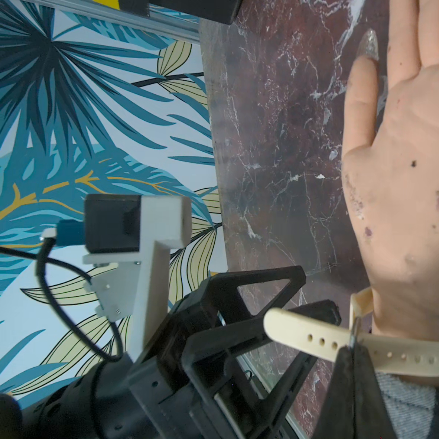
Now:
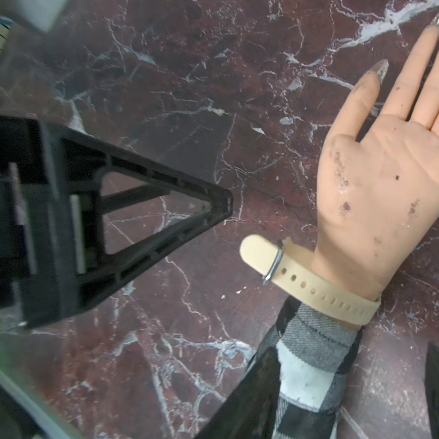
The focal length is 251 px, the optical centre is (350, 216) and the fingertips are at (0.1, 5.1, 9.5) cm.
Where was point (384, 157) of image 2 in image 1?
[392, 148]
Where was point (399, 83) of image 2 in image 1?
[390, 39]
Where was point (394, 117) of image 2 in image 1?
[398, 86]
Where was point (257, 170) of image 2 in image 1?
[331, 213]
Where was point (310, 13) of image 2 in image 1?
[312, 41]
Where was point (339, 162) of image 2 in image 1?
[350, 184]
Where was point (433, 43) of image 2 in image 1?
out of view
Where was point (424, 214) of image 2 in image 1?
out of view
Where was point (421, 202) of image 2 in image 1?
out of view
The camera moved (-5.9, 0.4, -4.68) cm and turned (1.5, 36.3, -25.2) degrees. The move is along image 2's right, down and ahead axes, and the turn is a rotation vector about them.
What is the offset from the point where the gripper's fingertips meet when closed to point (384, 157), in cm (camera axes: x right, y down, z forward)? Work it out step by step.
In image 1: (392, 148)
Lens distortion: small
Without the rotation = (392, 148) rotated by (-1.5, -36.3, 25.2) degrees = (256, 140)
Disparity in x = 256 − 384 = -128 px
Pixels from centre = 256 − 350 = -94 px
Depth = (focal length × move right − pixels from centre × move ahead) / disparity = (251 × (-5.9) − (-94) × (-4.68)) / (-128) = (-1480.9 − 439.92) / (-128) = -1920.82 / (-128) = 15.0 cm
Right of the camera ≈ 2.0 cm
Down from the camera ≈ -3.3 cm
Offset = (right, down, depth) − fingertips = (2.0, -3.3, 15.0) − (0.1, 5.1, 9.5) = (1.9, -8.4, 5.5) cm
If I closed now, would that point be between the fingertips? no
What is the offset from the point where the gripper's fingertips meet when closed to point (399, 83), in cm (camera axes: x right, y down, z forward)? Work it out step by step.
In image 1: (390, 39)
Lens distortion: small
Without the rotation = (390, 39) rotated by (-1.5, -36.3, 25.2) degrees = (303, 46)
Disparity in x = 303 − 399 = -96 px
Pixels from centre = 303 − 350 = -47 px
Depth = (focal length × move right − pixels from centre × move ahead) / disparity = (251 × (-5.9) − (-47) × (-4.68)) / (-96) = (-1480.9 − 219.96) / (-96) = -1700.86 / (-96) = 17.7 cm
Right of the camera ≈ 3.5 cm
Down from the camera ≈ -8.8 cm
Offset = (right, down, depth) − fingertips = (3.5, -8.8, 17.7) − (0.1, 5.1, 9.5) = (3.4, -13.9, 8.2) cm
If I closed now, would that point be between the fingertips? no
